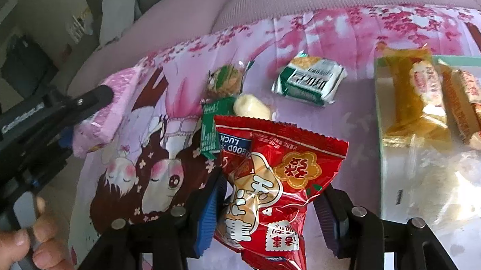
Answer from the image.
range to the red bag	9.2 centimetres
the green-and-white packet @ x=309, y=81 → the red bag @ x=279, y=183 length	14.7 centimetres
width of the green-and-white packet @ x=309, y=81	6.6 centimetres
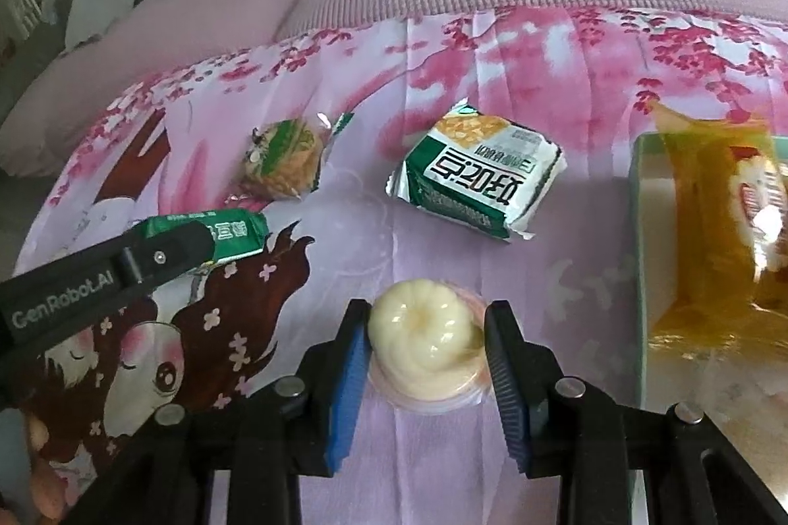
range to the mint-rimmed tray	14.8 centimetres
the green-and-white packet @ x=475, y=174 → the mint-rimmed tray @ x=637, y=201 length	7.1 centimetres
